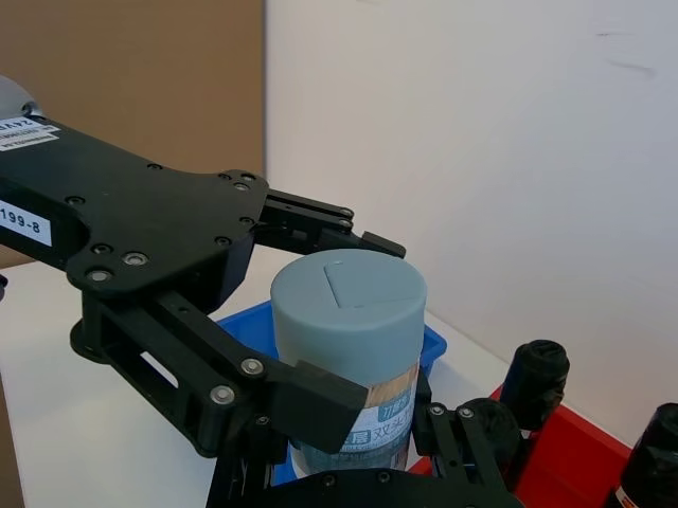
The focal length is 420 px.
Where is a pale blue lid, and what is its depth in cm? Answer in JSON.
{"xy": [350, 306], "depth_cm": 11.4}
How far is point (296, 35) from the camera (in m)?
0.674
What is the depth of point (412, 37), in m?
0.512
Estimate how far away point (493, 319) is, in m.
0.533
